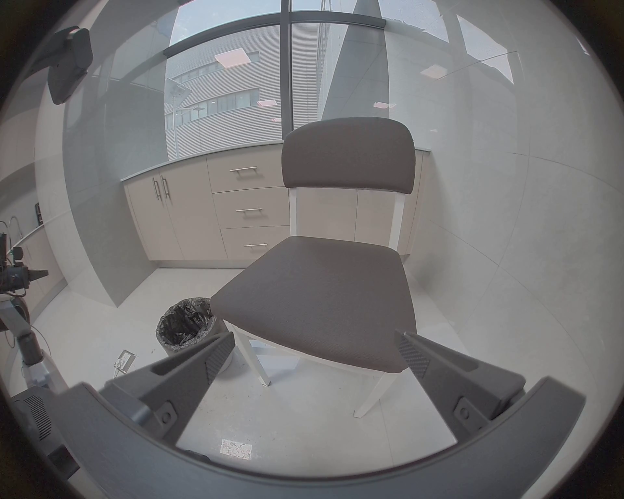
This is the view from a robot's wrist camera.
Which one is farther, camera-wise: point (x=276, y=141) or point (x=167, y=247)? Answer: point (x=167, y=247)
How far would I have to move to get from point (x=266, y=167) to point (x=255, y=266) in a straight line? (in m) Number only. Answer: 0.630
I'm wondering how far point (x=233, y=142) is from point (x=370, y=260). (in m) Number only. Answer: 1.354
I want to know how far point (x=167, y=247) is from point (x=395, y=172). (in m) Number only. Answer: 1.447
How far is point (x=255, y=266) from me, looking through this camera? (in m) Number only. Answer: 0.391
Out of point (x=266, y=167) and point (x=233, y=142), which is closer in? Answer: point (x=266, y=167)
